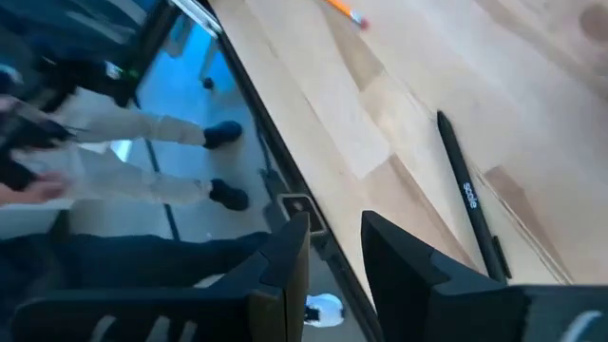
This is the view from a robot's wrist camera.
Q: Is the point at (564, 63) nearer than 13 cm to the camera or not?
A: Nope
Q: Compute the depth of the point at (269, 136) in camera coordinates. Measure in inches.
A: 14.5 in
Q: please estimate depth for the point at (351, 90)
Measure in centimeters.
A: 30.6 cm
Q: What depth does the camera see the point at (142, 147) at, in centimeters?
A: 231.3 cm
